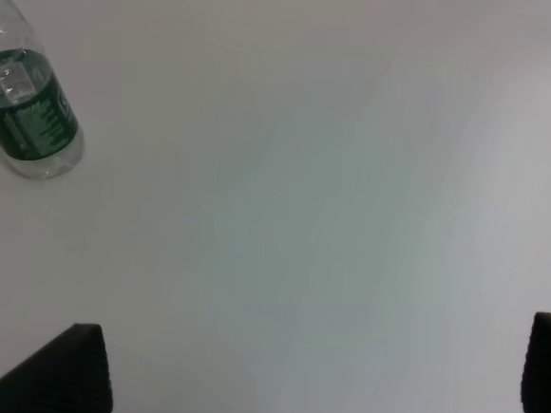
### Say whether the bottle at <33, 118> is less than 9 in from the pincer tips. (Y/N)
N

